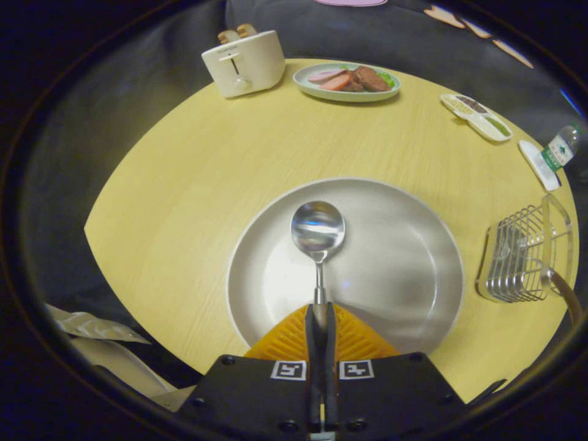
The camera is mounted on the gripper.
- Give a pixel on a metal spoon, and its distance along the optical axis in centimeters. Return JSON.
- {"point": [317, 231], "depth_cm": 16.8}
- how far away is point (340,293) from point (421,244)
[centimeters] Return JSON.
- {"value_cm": 9.6}
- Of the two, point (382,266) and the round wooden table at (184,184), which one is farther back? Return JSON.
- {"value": "round wooden table at (184,184)"}
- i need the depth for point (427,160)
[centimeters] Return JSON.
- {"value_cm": 21.7}
